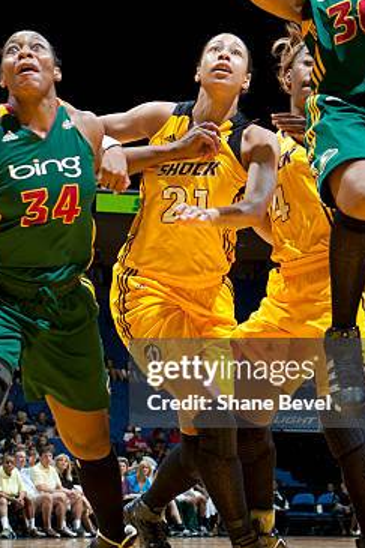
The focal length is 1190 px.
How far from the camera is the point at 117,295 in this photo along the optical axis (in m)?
5.49

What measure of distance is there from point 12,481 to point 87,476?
11011mm

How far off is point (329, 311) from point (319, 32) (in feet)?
5.24

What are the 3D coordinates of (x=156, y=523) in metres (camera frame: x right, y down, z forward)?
(-0.12, 1.16, 5.58)

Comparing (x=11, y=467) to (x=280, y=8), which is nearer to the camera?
(x=280, y=8)

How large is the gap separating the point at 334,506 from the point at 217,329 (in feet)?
44.2

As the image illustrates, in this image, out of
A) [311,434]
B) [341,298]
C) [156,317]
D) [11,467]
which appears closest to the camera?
[341,298]

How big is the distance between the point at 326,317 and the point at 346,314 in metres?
1.39

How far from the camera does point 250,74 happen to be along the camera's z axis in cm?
558

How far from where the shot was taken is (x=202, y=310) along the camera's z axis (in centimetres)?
533

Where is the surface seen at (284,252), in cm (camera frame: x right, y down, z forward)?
(49, -10, 570)

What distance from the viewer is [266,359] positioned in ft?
18.5

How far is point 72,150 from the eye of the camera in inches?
182

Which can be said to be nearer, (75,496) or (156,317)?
(156,317)

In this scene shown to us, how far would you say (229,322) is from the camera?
5404 millimetres

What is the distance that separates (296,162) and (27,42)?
169 centimetres

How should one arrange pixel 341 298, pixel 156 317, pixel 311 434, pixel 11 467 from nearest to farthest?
pixel 341 298 < pixel 156 317 < pixel 11 467 < pixel 311 434

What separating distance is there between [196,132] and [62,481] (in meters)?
12.2

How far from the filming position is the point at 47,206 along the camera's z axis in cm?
451

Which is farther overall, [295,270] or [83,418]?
[295,270]

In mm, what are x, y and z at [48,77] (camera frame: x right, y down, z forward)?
(-526, -774, 4670)

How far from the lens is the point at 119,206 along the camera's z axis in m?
21.9

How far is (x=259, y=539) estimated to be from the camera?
518cm
